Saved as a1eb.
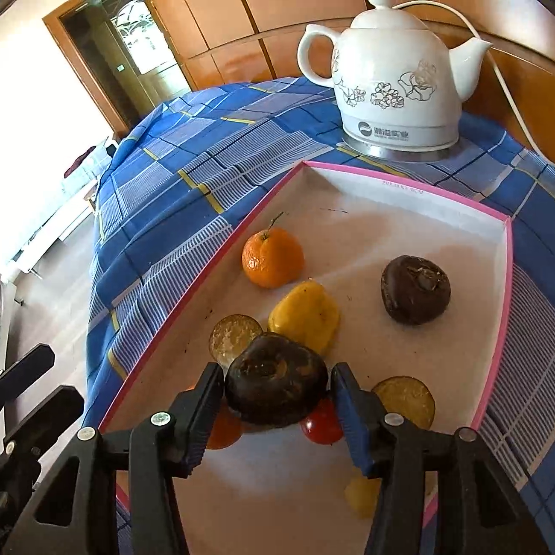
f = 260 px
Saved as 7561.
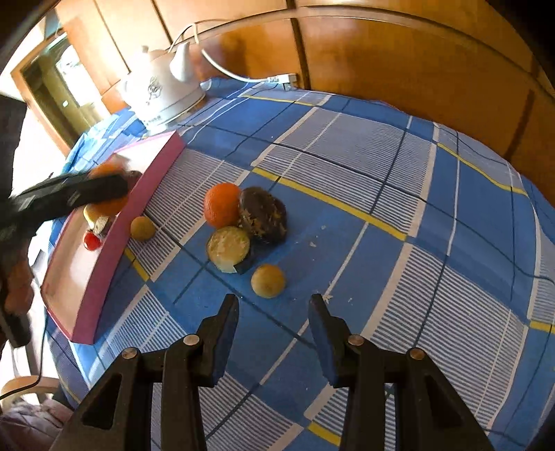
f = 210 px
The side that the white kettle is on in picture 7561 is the left.
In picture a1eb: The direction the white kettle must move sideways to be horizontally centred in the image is left.
